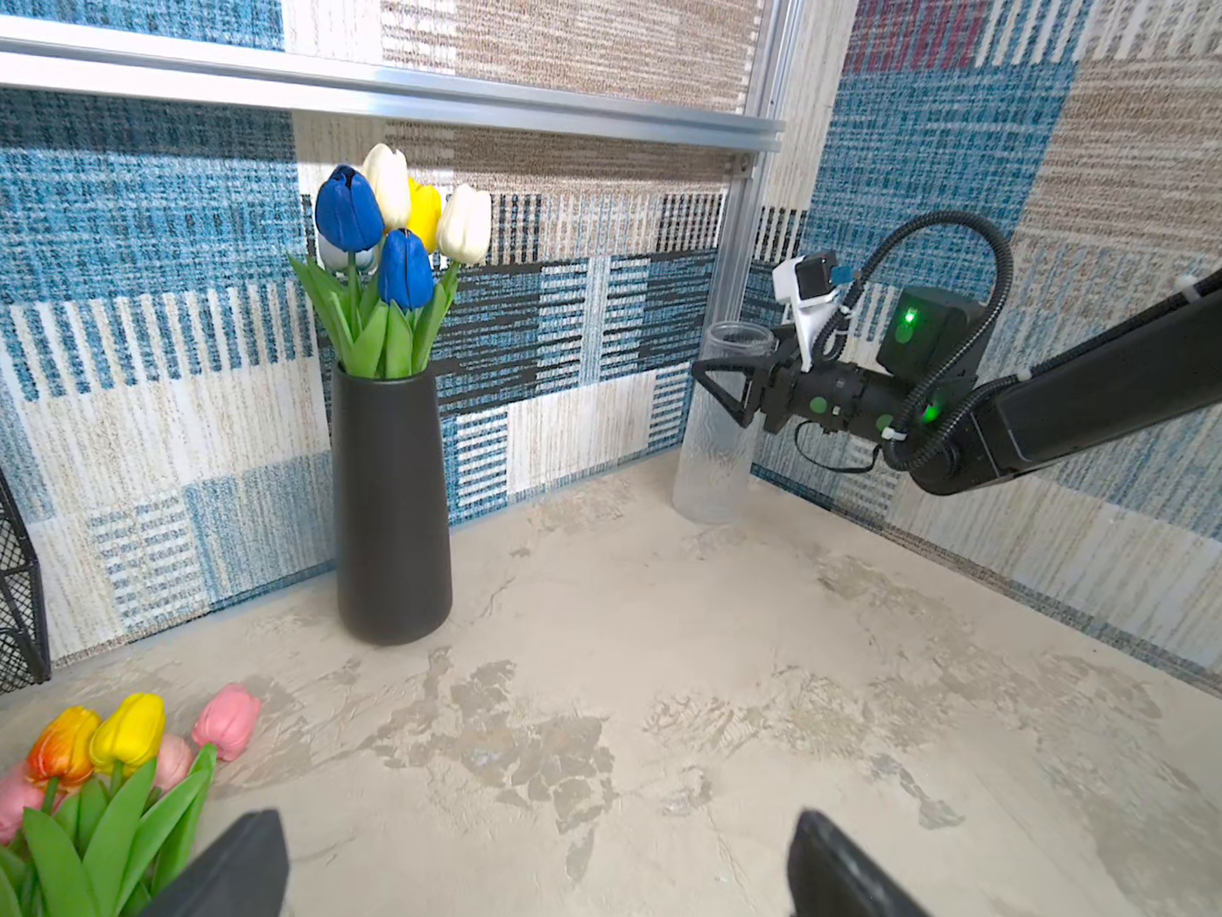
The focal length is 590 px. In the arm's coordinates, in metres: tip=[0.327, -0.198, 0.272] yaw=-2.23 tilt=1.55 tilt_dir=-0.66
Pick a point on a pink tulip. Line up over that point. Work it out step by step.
Pink tulip: at (228, 720)
Going straight down, the gripper lands: below the image
Error right in the image ≈ -0.189 m
Error up in the image ≈ 0.226 m
Image right, in the arm's axes = (cos(yaw), sin(yaw)) = (cos(-2.23), sin(-2.23)) = (-0.612, -0.790)
Image up, in the arm's axes = (-sin(yaw), cos(yaw)) = (0.790, -0.612)
Move = error right × image right + error up × image up = -0.189 × (-0.612, -0.790) + 0.226 × (0.790, -0.612) = (0.294, 0.011) m
Target = tip + move = (0.327, -0.198) + (0.294, 0.011) = (0.621, -0.187) m
Distance to move = √(0.294² + 0.011²) = 0.294 m
Lined up to begin with (within 0.02 m)? 0.294 ≥ 0.02, so no
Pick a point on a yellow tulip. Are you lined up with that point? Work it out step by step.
Yellow tulip: at (129, 735)
Going straight down, the gripper lands: below the image
Error right in the image ≈ -0.222 m
Error up in the image ≈ 0.186 m
Image right, in the arm's axes = (cos(yaw), sin(yaw)) = (cos(-2.23), sin(-2.23)) = (-0.612, -0.790)
Image up, in the arm's axes = (-sin(yaw), cos(yaw)) = (0.790, -0.612)
Move = error right × image right + error up × image up = -0.222 × (-0.612, -0.790) + 0.186 × (0.790, -0.612) = (0.283, 0.062) m
Target = tip + move = (0.327, -0.198) + (0.283, 0.062) = (0.610, -0.136) m
Distance to move = √(0.283² + 0.062²) = 0.290 m
Lined up (within 0.02 m)? 0.290 ≥ 0.02, so no
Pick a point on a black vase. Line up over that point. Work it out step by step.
Black vase: at (385, 421)
Going straight down, the gripper lands: below the image
Error right in the image ≈ -0.096 m
Error up in the image ≈ 0.329 m
Image right, in the arm's axes = (cos(yaw), sin(yaw)) = (cos(-2.23), sin(-2.23)) = (-0.612, -0.790)
Image up, in the arm's axes = (-sin(yaw), cos(yaw)) = (0.790, -0.612)
Move = error right × image right + error up × image up = -0.096 × (-0.612, -0.790) + 0.329 × (0.790, -0.612) = (0.319, -0.126) m
Target = tip + move = (0.327, -0.198) + (0.319, -0.126) = (0.646, -0.324) m
Distance to move = √(0.319² + (-0.126)²) = 0.343 m
Lined up to begin with (within 0.02 m)? 0.343 ≥ 0.02, so no
